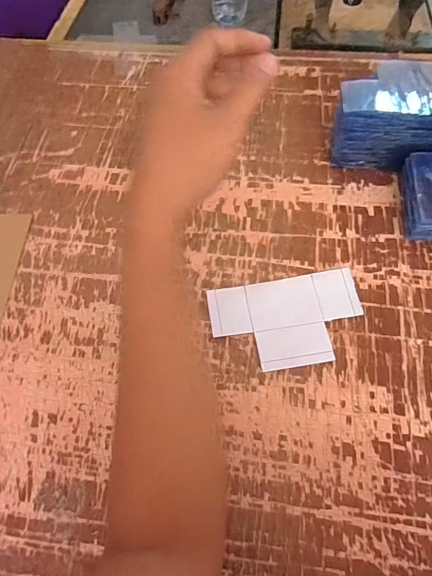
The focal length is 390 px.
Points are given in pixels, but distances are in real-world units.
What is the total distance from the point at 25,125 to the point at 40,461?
0.494 meters

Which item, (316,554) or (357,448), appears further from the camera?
(357,448)

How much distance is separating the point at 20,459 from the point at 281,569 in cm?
27.2

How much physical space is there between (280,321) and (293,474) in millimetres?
159

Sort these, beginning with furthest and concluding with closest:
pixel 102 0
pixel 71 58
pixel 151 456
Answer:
1. pixel 102 0
2. pixel 71 58
3. pixel 151 456

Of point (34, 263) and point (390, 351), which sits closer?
point (390, 351)

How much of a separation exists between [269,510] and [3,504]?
0.259m

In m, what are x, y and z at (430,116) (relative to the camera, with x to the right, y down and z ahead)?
(0.261, -0.208, 0.480)

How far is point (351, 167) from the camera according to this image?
21.74 inches

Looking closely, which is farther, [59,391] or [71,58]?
[71,58]

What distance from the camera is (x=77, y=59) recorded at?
70.0cm

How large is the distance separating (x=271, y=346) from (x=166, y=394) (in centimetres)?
18.1

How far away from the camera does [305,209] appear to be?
52.4cm

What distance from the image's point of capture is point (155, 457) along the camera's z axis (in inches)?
11.22

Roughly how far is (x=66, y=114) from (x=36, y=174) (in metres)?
0.123

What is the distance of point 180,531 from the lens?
0.280 metres

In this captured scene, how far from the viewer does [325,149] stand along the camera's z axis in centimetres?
57.5

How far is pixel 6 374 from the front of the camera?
17.38 inches

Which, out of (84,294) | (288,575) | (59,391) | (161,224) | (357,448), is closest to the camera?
(161,224)

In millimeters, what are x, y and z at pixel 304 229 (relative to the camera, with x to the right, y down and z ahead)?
(114, -75, 508)

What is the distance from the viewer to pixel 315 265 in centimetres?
48.4

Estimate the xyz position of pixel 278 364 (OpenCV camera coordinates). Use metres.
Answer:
(0.068, 0.083, 0.429)

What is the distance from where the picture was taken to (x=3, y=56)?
715 mm
